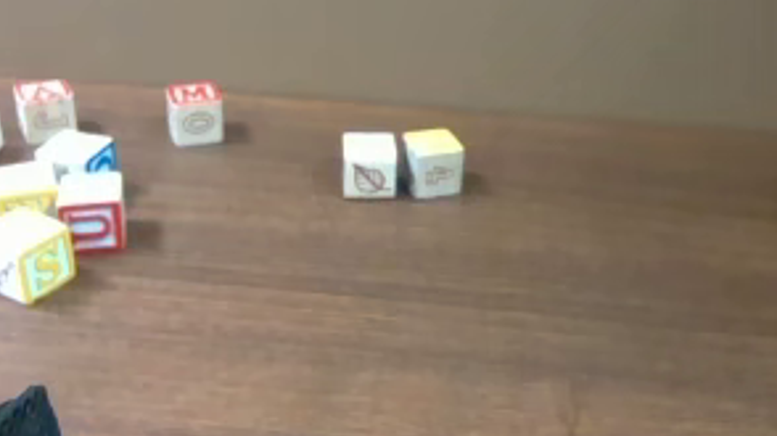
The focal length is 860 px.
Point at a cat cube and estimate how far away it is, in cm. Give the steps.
Pixel: (25, 252)
Edges: (14, 210), (34, 300)
Apparent size = √((34 - 14)² + (300 - 210)²) = 92 px
True size ≈ 4.4 cm
Depth = focal length × true size / apparent size = 860 × 4.4 / 92 = 41.1 cm
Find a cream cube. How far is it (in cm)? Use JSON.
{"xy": [366, 146], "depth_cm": 50.3}
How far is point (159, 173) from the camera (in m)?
0.51
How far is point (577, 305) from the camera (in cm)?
43.1
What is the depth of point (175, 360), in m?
0.37
